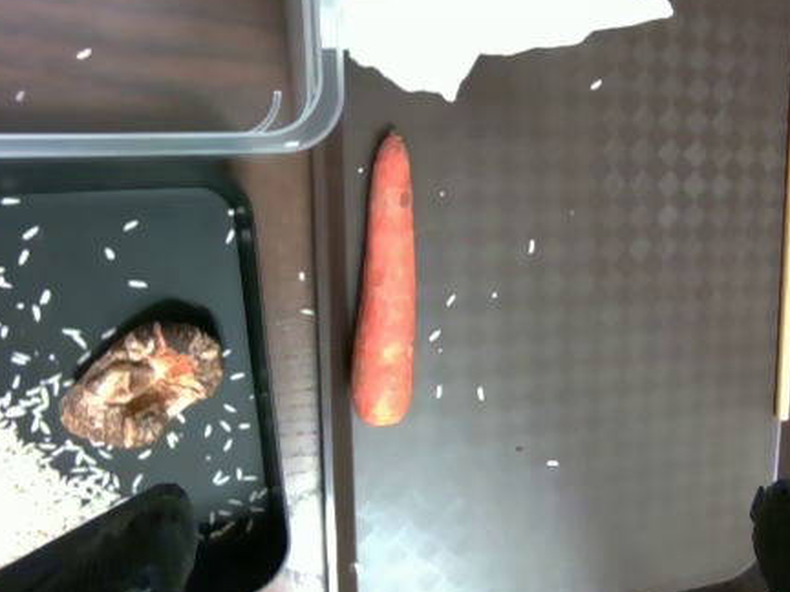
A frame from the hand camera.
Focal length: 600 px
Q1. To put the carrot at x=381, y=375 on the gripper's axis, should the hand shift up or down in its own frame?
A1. To aim directly at the carrot at x=381, y=375, the end effector must shift, in its own frame, down.

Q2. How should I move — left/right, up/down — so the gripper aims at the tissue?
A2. In its own frame, the gripper should go toward the tissue by 2.4 cm left and 7.0 cm up.

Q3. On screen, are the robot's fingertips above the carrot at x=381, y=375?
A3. No.

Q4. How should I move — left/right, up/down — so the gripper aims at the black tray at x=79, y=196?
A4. In its own frame, the gripper should go toward the black tray at x=79, y=196 by 16.8 cm left and 0.4 cm up.

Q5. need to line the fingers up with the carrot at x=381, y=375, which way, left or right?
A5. With the gripper as reference, the carrot sits to the left.

